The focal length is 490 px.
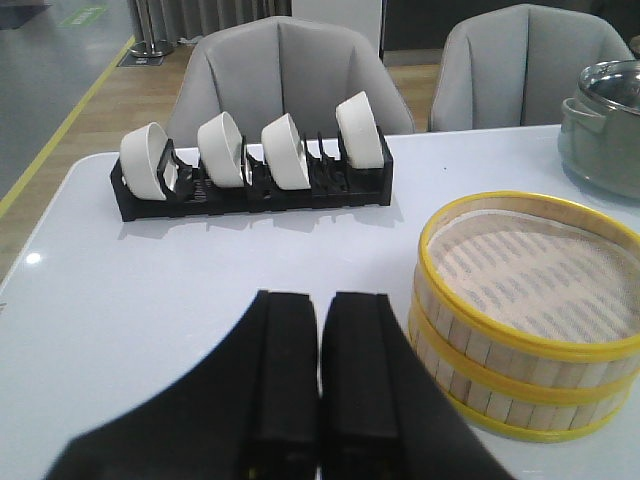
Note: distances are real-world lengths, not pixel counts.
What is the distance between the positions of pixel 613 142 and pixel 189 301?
614mm

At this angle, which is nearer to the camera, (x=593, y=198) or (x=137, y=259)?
(x=137, y=259)

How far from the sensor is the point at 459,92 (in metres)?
1.005

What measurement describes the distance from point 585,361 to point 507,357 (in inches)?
2.17

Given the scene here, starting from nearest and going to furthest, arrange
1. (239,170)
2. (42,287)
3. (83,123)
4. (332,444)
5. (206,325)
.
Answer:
(332,444)
(206,325)
(42,287)
(239,170)
(83,123)

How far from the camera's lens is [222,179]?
710 mm

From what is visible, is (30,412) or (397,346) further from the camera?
(30,412)

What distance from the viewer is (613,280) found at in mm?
467

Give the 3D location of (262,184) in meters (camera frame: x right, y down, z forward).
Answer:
(-0.088, -0.050, 0.740)

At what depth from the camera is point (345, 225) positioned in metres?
0.707

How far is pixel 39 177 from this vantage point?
233.4cm

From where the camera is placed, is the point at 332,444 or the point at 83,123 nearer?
the point at 332,444

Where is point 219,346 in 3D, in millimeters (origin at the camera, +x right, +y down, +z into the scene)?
(-18, 23, 89)

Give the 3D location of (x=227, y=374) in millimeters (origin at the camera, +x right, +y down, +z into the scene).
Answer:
(-15, 25, 80)

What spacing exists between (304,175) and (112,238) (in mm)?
282

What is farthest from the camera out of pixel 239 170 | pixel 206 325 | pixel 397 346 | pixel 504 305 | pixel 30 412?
pixel 239 170

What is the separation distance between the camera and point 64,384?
499 millimetres

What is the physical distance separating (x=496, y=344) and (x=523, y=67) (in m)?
0.854

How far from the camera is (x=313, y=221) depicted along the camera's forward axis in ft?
2.344

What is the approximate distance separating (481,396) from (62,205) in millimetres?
648

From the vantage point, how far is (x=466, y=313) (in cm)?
40.5

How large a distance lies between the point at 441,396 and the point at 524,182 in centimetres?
77.6

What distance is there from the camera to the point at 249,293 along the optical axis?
1.970 feet
